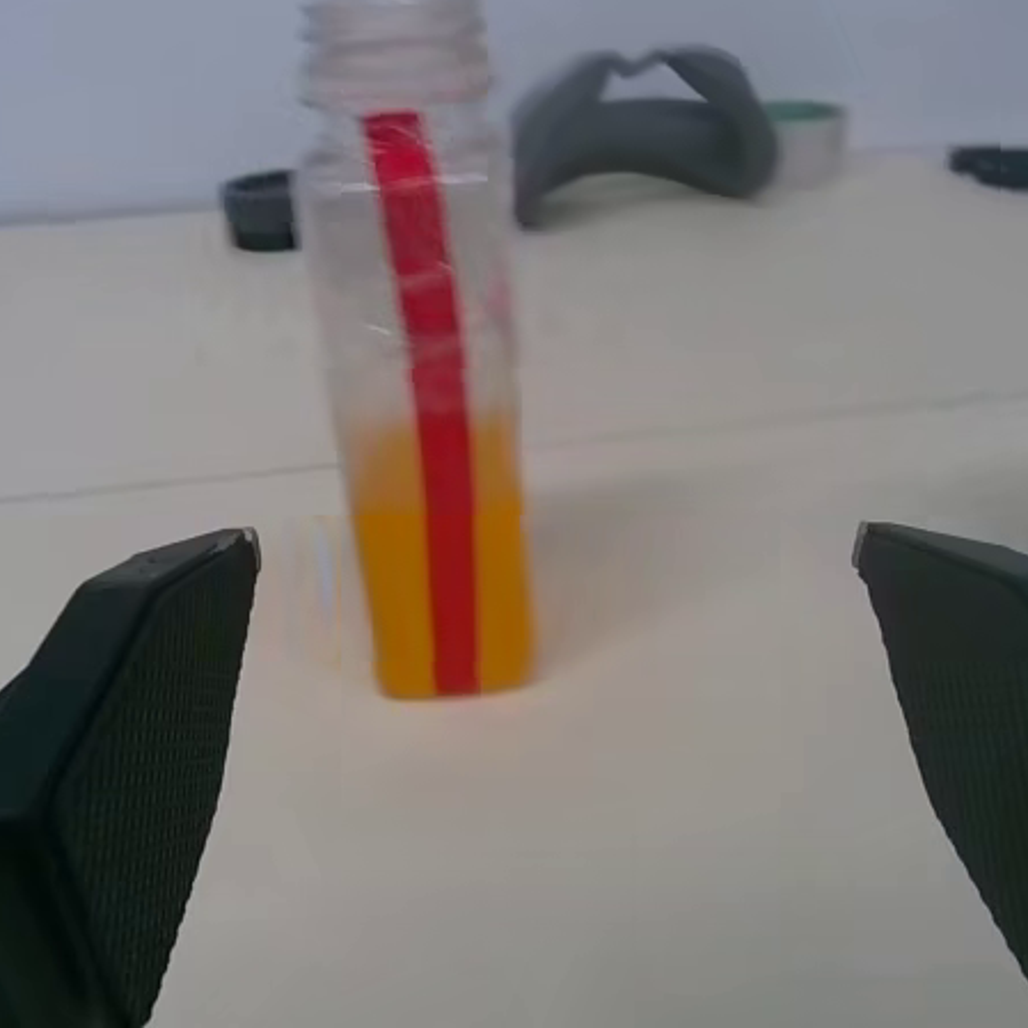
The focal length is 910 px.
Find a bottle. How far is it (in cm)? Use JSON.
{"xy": [404, 179], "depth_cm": 16.6}
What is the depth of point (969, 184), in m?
0.60
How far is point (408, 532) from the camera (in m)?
0.20
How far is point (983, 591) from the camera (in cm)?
8.0
